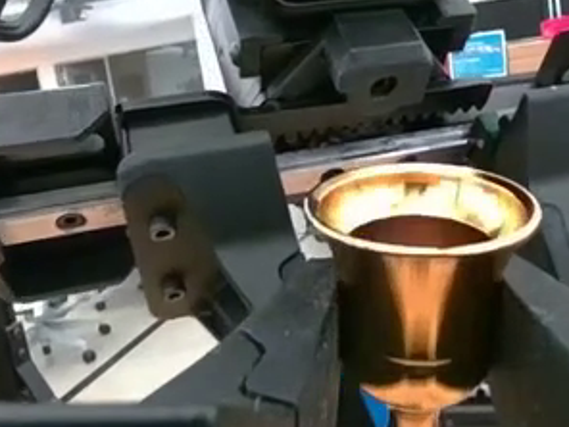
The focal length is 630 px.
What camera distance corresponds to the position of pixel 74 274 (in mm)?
161

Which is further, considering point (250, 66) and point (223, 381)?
point (250, 66)

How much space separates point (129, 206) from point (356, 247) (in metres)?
0.069

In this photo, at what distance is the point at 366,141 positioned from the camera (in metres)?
0.162

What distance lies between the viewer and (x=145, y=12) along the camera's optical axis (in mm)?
4547

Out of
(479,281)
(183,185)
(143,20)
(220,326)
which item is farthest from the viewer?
(143,20)

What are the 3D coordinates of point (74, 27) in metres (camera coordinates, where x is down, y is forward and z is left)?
(-1.327, 4.494, 1.489)

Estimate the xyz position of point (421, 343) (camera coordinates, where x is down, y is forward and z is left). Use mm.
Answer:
(19, 90, -20)

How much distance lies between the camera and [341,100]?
0.156 metres

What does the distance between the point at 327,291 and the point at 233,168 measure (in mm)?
56

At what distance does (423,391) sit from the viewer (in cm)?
9.3

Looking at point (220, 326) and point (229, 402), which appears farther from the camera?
point (220, 326)

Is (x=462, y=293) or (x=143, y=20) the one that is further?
(x=143, y=20)

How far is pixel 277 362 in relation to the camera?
0.219 feet

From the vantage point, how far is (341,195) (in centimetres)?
10.3

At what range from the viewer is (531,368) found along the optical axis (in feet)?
0.248

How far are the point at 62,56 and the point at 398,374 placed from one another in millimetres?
4822

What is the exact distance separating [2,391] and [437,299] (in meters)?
0.549

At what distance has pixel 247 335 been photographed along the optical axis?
7.4 cm

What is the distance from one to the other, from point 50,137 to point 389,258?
0.285 ft

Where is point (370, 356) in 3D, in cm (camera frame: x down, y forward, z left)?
(2.1, 9.4, -1.3)

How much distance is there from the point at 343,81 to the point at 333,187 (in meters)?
0.050

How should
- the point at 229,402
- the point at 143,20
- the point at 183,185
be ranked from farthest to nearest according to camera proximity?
the point at 143,20 > the point at 183,185 > the point at 229,402
